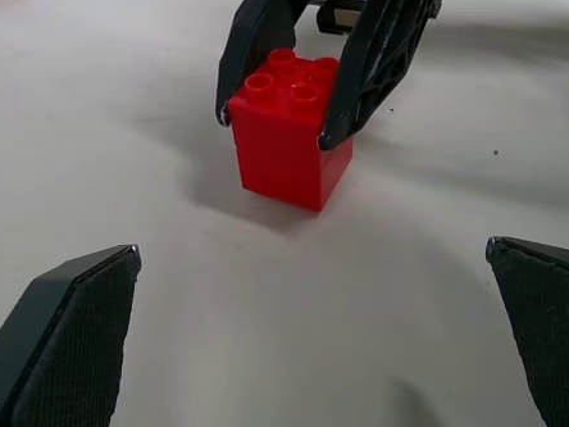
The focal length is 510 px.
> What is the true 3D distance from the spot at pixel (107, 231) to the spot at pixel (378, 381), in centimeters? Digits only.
10.4
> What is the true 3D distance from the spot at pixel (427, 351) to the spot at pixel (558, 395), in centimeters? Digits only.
5.6
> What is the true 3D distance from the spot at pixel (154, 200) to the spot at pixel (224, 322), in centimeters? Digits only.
6.5
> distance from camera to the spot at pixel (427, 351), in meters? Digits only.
0.133
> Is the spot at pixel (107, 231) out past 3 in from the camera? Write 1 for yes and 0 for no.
1
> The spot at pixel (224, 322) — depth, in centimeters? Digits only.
14.3
